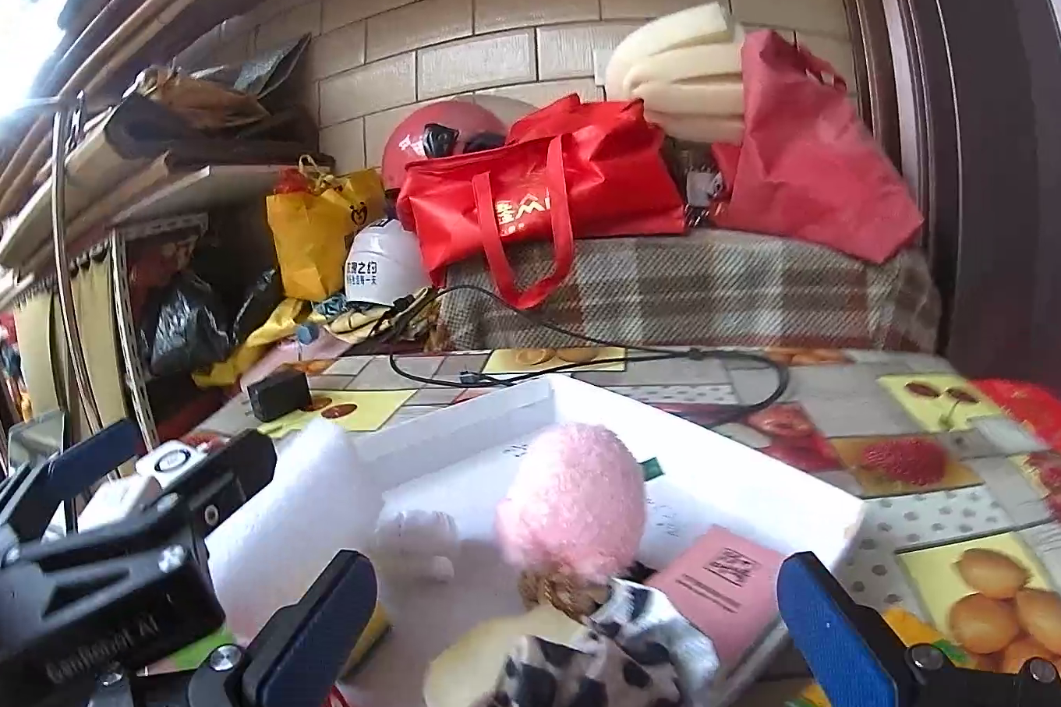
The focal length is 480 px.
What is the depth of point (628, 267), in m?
0.62
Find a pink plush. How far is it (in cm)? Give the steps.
Pixel: (574, 504)
Endpoints: (510, 487), (645, 513)
Span in the image = √((645 − 510)² + (513 − 487)²) = 137 px
Actual span ≈ 5.6 cm
Distance = focal length × actual span ÷ span in the image = 480 × 5.6 ÷ 137 = 19.6 cm
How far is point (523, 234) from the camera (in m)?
0.59
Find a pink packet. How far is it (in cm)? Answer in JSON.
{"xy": [722, 581], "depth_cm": 17.7}
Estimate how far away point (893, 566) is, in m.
0.21
